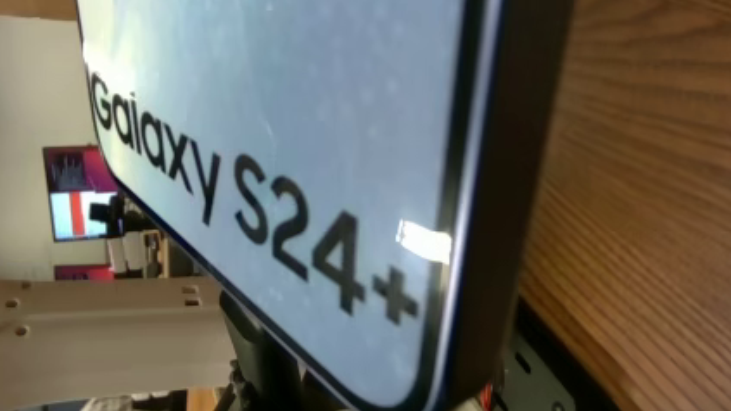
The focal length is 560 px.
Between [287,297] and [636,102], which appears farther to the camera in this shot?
[636,102]

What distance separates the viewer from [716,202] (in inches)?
11.32

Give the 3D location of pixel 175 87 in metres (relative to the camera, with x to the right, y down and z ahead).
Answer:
(-0.021, -0.013, 0.061)

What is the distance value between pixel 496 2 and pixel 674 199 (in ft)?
1.018

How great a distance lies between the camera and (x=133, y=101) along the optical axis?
0.071m

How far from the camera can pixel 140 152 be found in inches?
2.92

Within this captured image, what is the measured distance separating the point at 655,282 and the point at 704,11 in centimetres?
13.6

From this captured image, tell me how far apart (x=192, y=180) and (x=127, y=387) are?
0.271m

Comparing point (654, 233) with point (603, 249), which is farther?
point (603, 249)

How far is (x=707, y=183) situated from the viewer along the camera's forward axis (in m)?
0.290

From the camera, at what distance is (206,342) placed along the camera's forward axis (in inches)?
11.83

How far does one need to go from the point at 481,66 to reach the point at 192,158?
3.9cm

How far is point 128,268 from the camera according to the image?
2.853 meters

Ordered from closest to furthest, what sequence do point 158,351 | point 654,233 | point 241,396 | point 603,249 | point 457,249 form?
point 457,249
point 241,396
point 158,351
point 654,233
point 603,249

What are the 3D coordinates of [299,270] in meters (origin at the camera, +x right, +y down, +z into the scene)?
(-0.006, 0.006, 0.050)

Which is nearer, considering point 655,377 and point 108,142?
point 108,142

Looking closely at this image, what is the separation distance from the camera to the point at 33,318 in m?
0.257

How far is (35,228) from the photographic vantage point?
333.4 cm

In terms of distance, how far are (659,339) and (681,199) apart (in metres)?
0.075

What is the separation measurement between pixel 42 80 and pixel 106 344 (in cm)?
349.7

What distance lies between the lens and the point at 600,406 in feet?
1.138

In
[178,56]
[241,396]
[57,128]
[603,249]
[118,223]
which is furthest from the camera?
[57,128]

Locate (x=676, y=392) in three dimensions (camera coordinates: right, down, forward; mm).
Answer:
(158, 96, 308)
